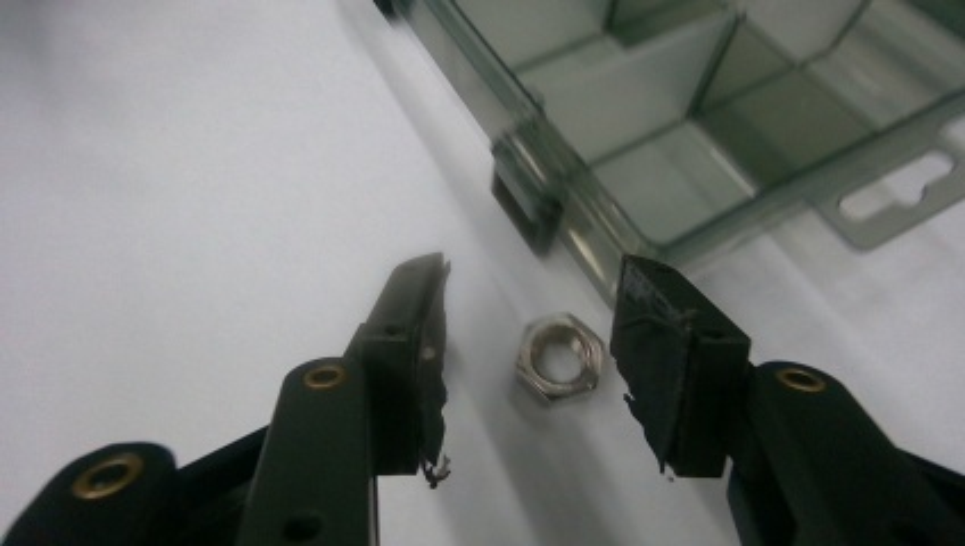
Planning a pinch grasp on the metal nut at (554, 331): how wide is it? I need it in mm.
Looks like 22 mm.
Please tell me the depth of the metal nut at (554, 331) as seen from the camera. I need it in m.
Approximately 0.130 m.
